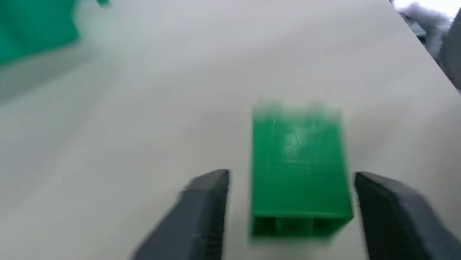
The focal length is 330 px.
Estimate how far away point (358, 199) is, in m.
0.10
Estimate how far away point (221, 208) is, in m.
0.09
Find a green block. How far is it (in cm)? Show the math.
Position in the image: (300, 192)
Opposite edges: (252, 172), (346, 172)
Span in the image = 346 - 252 = 94 px
True span ≈ 2.9 cm
Distance from the camera = focal length × true span / span in the image = 330 × 2.9 / 94 = 10.2 cm
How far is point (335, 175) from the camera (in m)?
0.10
